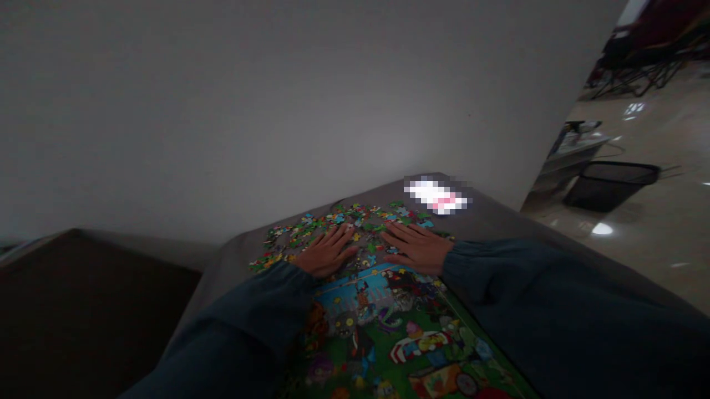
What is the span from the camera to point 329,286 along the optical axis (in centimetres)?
32.1

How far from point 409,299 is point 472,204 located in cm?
27.2

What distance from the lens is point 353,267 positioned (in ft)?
1.11

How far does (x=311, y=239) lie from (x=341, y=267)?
13.1 centimetres

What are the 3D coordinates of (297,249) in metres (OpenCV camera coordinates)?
(-0.148, 0.153, 0.417)

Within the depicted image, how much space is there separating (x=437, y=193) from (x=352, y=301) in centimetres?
34.1

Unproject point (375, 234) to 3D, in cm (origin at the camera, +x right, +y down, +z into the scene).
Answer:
(3.3, 10.1, 39.2)

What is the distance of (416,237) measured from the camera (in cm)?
33.5

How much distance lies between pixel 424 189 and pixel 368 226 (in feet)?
0.63

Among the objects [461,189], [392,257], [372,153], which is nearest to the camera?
[392,257]

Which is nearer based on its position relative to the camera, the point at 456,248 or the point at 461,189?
the point at 456,248

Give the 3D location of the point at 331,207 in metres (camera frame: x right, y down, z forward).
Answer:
(-0.084, 0.029, 0.514)

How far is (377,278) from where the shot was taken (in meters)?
0.31

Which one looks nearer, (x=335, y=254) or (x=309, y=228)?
(x=335, y=254)

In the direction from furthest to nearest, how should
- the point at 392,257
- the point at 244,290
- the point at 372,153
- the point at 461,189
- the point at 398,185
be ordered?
1. the point at 372,153
2. the point at 398,185
3. the point at 461,189
4. the point at 392,257
5. the point at 244,290

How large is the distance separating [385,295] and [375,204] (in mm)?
271

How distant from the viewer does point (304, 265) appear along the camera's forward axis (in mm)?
329

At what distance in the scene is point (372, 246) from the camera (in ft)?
1.21

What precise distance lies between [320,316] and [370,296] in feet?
0.28

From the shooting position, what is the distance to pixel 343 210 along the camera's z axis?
494 millimetres

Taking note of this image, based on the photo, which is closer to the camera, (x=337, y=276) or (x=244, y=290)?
(x=244, y=290)

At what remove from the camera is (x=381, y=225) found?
1.343 feet

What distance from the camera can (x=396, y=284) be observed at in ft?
0.95
